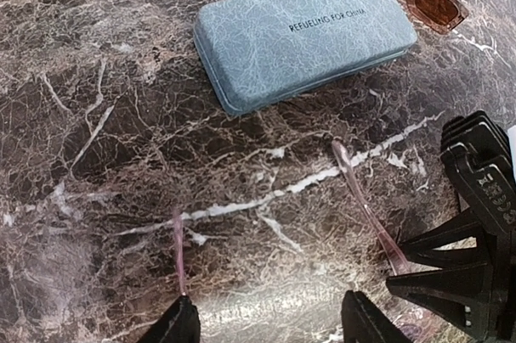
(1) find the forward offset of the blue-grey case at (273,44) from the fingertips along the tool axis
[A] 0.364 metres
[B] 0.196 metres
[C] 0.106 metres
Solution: C
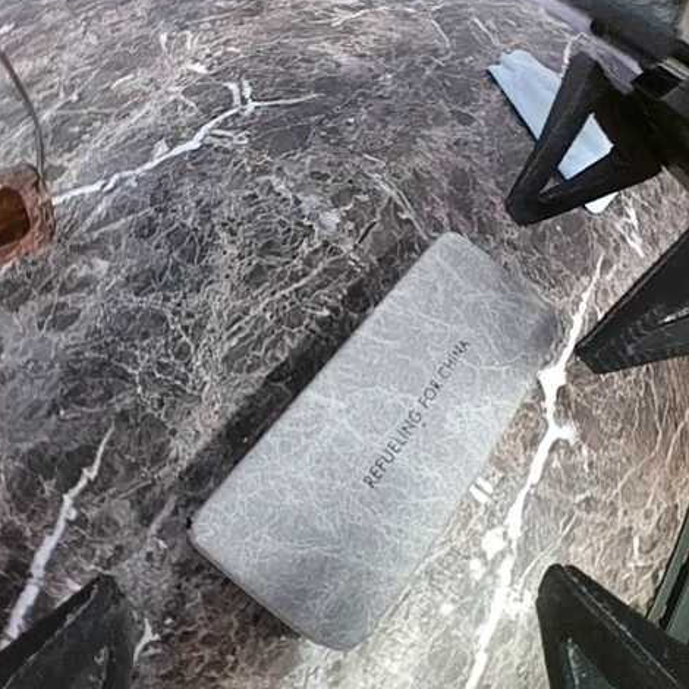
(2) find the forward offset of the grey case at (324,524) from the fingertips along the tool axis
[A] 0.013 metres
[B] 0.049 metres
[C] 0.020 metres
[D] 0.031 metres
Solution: B
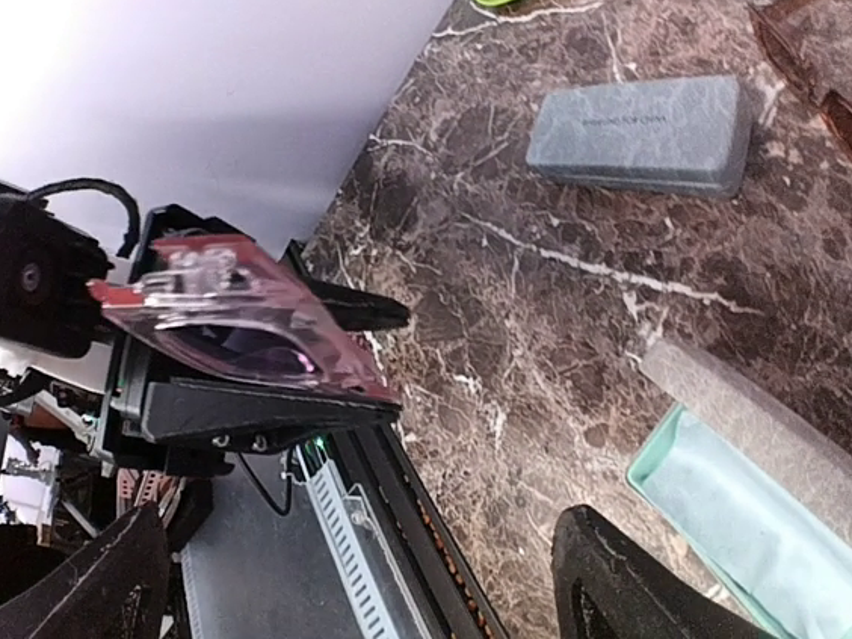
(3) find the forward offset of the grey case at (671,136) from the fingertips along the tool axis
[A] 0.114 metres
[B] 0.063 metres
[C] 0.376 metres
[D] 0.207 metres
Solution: D
